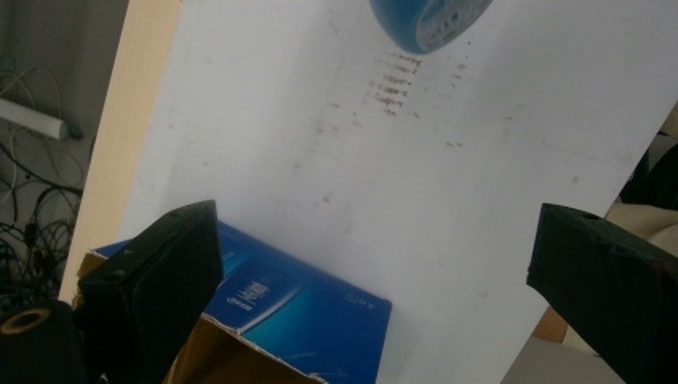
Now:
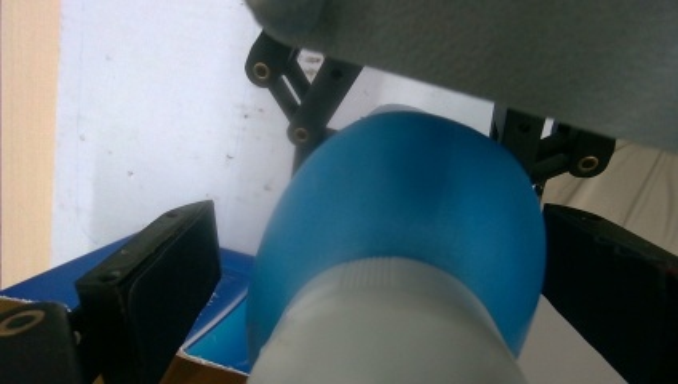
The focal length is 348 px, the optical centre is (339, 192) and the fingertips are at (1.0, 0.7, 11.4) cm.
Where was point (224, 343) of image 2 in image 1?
[275, 334]
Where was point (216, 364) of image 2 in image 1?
[267, 352]
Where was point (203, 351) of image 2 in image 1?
[257, 338]
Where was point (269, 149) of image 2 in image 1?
[334, 164]
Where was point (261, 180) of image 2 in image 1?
[322, 191]
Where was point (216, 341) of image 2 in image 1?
[268, 331]
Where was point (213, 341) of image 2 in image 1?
[265, 331]
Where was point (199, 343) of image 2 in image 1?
[253, 330]
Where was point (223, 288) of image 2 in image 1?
[277, 284]
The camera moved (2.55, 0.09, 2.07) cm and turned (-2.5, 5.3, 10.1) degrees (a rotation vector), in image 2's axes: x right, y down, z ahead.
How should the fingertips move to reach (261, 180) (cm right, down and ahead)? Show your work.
In image 1: (322, 191)
Lens distortion: small
With the camera's turn undone = (322, 191) rotated by (2.5, -5.3, -10.1) degrees = (288, 182)
Disparity in x = 288 - 261 = 27 px
Pixels from centre = 288 - 339 = -51 px
Depth = (focal length · move right - pixels from centre · move ahead) / disparity = (348 · 2.55 - (-51) · 2.07) / 27 = (887.4 - (-105.57)) / 27 = 992.97 / 27 = 36.8 cm
Right of the camera = (x - centre x) · depth / focal length = (261 - 339) · 36.8 / 348 = -8.2 cm
Down from the camera = (y - centre y) · depth / focal length = (180 - 192) · 36.8 / 348 = -1.3 cm
From the fingertips = (right, down, depth) - fingertips = (-8.2, -1.3, 36.8) - (1.0, 0.7, 11.4) = (-9.2, -2.0, 25.4) cm
Between the fingers? no
